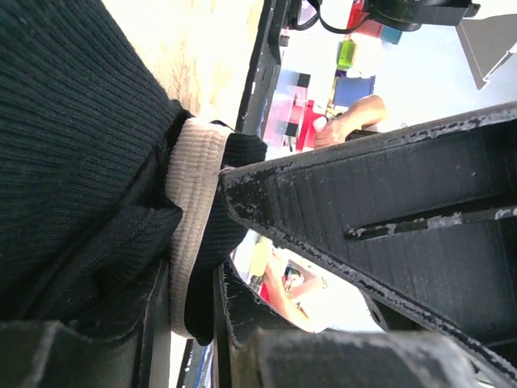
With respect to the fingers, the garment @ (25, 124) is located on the left.
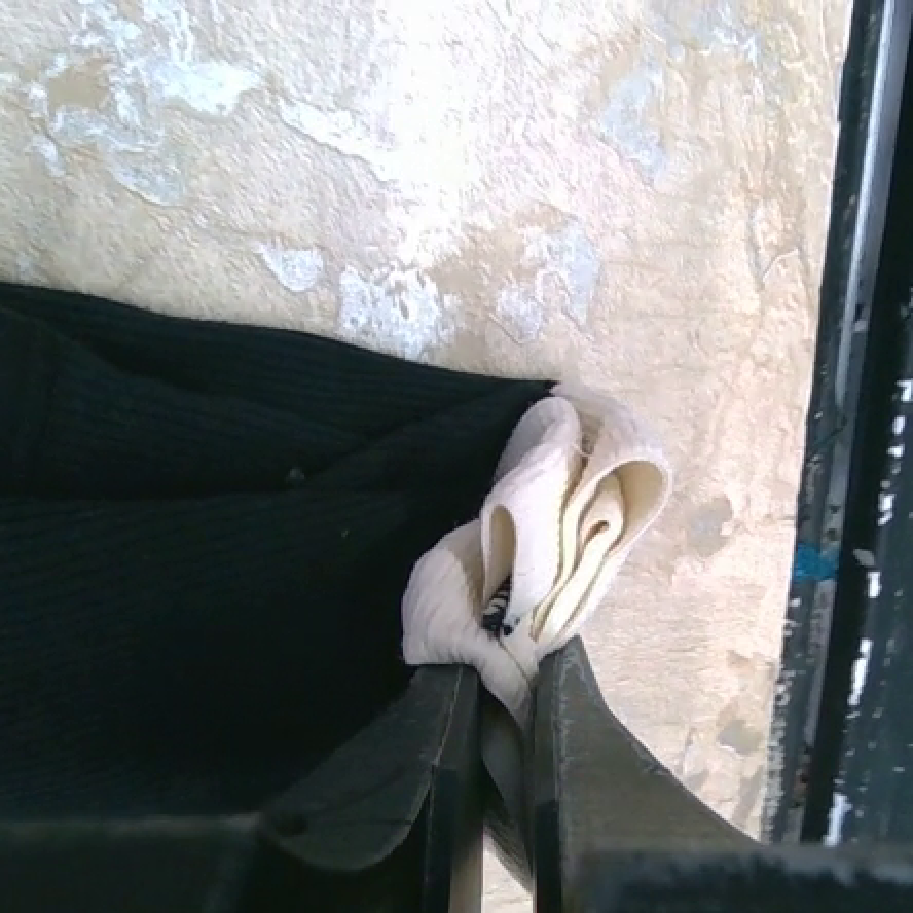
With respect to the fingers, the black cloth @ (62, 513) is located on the left.
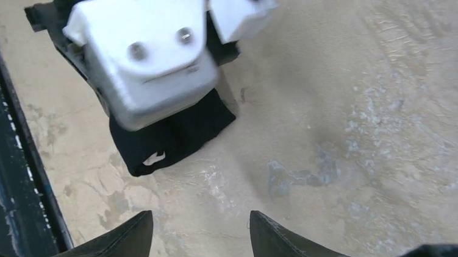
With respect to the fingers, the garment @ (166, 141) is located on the left.
